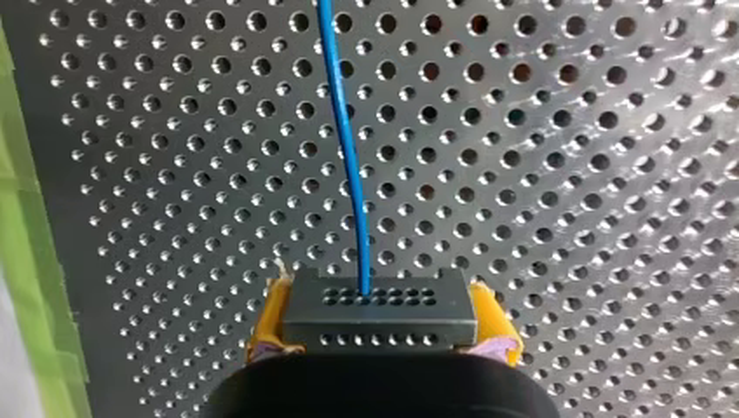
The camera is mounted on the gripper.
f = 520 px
Q: Please report the distance between the lens and the perforated silver metal table located at (565, 175). Give it in metres. Round it. Number only.
A: 0.25
Q: I'm trying to figure out if the spot at (420, 246) or the spot at (569, 39) is closer to the camera. Which?
A: spot at (569, 39)
Q: The perforated silver metal table located at (565, 175) to the spot at (218, 258), how far? Give it in metres. Round it. Number only.
A: 0.19
Q: From the camera's point of view, is the spot at (218, 258) more than 0.74 m away?
A: No
